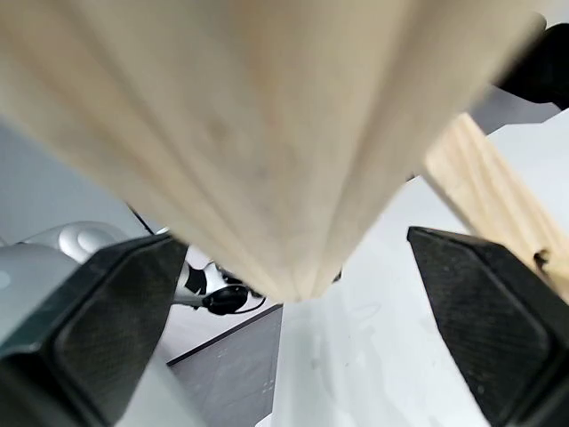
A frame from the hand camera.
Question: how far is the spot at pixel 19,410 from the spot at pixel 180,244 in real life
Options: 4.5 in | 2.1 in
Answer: 2.1 in

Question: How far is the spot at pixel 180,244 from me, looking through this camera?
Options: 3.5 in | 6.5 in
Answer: 3.5 in

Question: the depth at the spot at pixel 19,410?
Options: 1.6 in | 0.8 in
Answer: 1.6 in

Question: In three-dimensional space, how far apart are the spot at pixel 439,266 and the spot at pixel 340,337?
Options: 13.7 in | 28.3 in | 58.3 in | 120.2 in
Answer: 13.7 in

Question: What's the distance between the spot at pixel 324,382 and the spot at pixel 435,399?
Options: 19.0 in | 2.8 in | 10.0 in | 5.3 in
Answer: 5.3 in

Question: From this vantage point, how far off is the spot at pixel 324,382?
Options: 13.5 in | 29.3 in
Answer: 13.5 in

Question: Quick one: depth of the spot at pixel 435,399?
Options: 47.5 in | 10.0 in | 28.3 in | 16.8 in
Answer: 10.0 in

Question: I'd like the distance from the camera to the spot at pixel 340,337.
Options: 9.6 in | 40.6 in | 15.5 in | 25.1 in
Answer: 15.5 in

